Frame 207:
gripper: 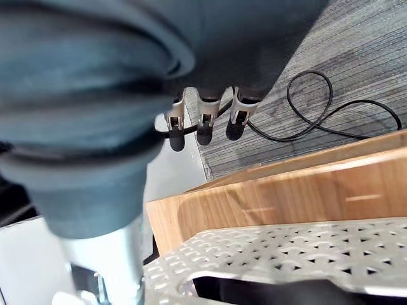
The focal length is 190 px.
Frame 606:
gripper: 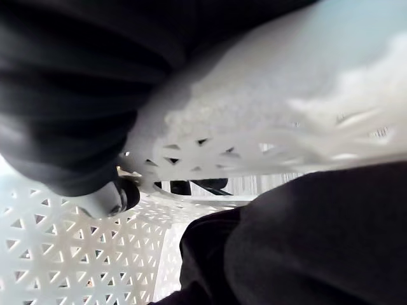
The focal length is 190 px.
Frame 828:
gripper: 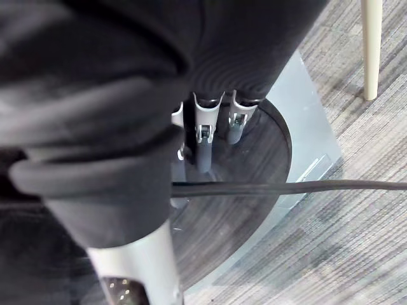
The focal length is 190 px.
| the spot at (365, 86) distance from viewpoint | 434 mm. |
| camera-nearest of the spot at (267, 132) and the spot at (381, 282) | The spot at (267, 132). |
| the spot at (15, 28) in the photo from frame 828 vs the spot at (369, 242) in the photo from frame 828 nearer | The spot at (15, 28) in the photo from frame 828. |
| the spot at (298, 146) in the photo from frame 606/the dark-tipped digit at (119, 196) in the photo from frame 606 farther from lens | The dark-tipped digit at (119, 196) in the photo from frame 606. |
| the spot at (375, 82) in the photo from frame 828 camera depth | 422 mm. |
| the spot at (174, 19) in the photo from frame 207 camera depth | 37 mm. |
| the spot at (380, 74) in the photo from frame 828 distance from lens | 435 mm. |
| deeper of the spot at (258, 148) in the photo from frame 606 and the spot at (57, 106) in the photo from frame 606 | The spot at (258, 148) in the photo from frame 606. |
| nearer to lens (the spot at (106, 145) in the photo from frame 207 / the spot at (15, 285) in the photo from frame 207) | The spot at (106, 145) in the photo from frame 207. |
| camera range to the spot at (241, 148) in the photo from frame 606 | 67 mm. |
